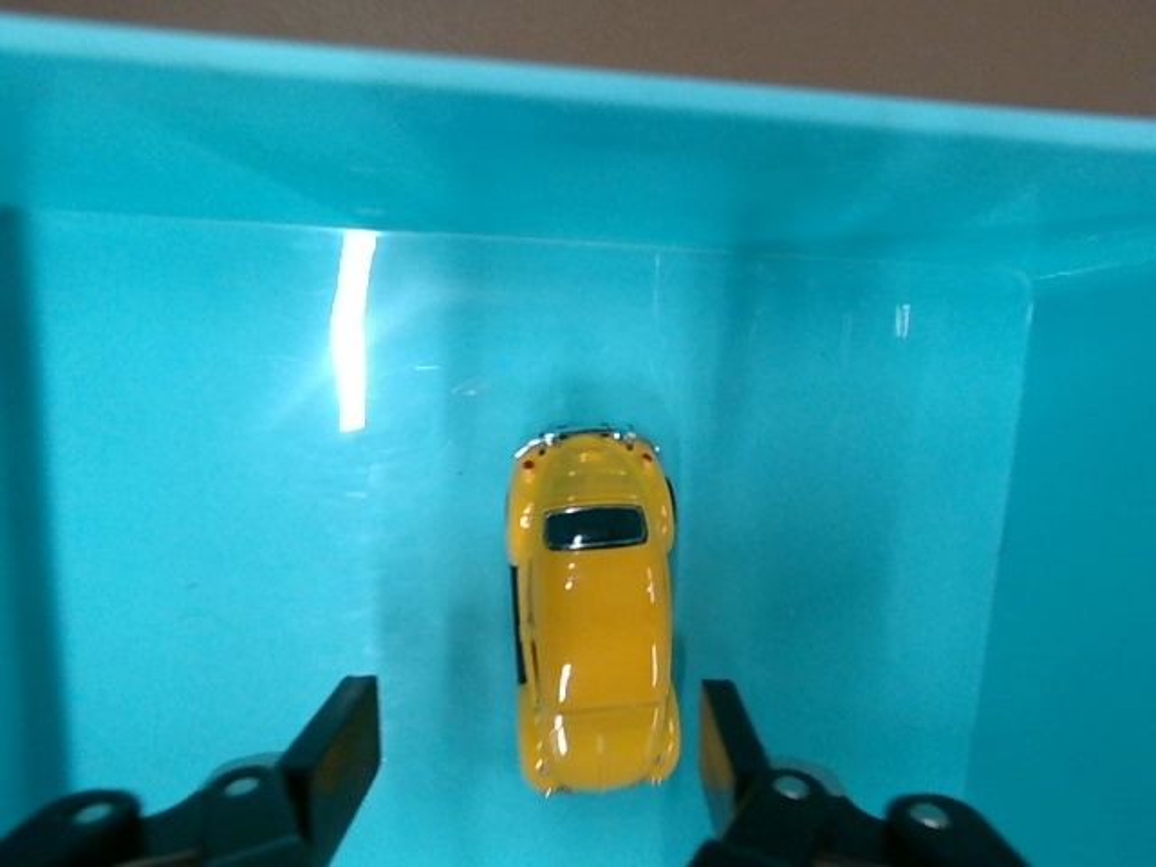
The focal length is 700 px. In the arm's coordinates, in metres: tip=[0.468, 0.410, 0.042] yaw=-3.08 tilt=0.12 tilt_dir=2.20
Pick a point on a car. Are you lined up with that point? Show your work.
Car: pixel (591, 615)
Going straight down, the gripper lands at: (539, 684)
Error right in the image ≈ 0.013 m
Error up in the image ≈ 0.018 m
Image right, in the arm's axes = (cos(yaw), sin(yaw)) = (cos(-3.08), sin(-3.08)) = (-0.998, -0.062)
Image up, in the arm's axes = (-sin(yaw), cos(yaw)) = (0.062, -0.998)
Move = error right * image right + error up * image up = 0.013 * (-0.998, -0.062) + 0.018 * (0.062, -0.998) = (-0.012, -0.019) m
Goal = tip + move = (0.468, 0.410) + (-0.012, -0.019) = (0.456, 0.391) m
Length of the move = sqrt((-0.012)^2 + (-0.019)^2) = 0.022 m
Lined up (within 0.02 m)? 0.022 >= 0.02, so no
